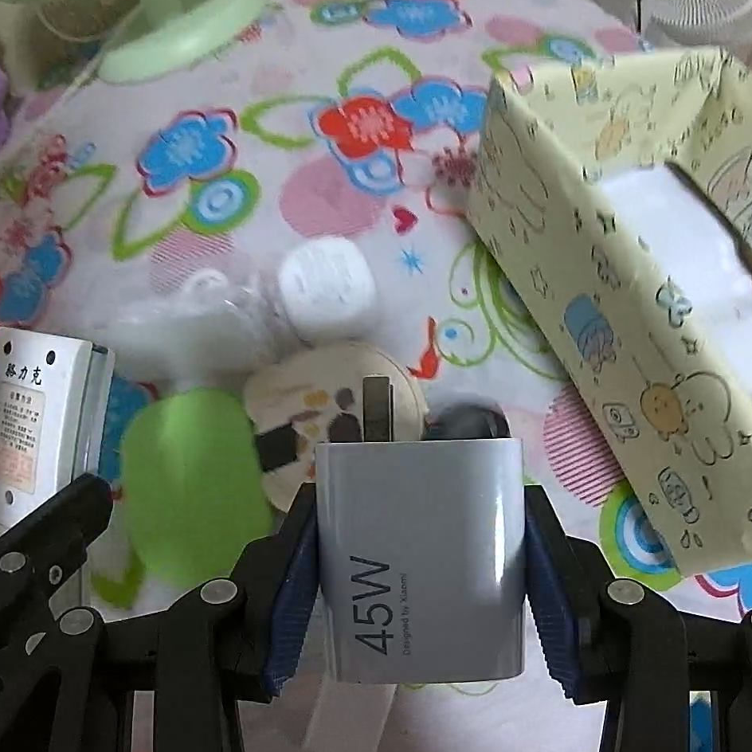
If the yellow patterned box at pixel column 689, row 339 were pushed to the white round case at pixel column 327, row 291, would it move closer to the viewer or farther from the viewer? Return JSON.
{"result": "farther"}

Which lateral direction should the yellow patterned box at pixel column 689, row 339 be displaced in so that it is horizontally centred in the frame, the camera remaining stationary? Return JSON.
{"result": "left"}

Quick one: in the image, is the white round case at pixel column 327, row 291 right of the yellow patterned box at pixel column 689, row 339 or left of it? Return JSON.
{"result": "left"}

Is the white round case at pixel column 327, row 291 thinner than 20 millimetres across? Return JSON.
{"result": false}

